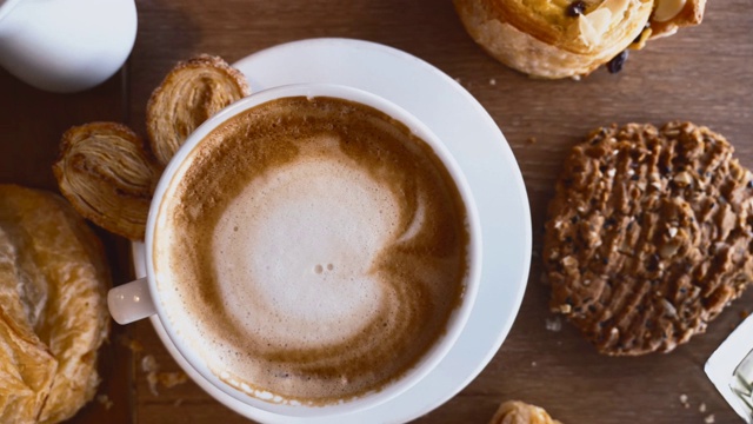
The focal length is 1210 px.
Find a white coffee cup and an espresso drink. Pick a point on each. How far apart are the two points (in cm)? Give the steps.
White coffee cup: pixel (151, 296), depth: about 37.8 cm
Espresso drink: pixel (311, 250), depth: about 38.6 cm
Difference across the image: about 5.2 cm
Depth difference = 38.6 - 37.8 = 0.8 cm
Distance = sqrt(difference across the image^2 + depth difference^2) = sqrt(5.2^2 + 0.8^2) = 5.3 cm
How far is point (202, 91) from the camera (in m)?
0.415
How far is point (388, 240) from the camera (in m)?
0.390
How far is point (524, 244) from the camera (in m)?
0.420
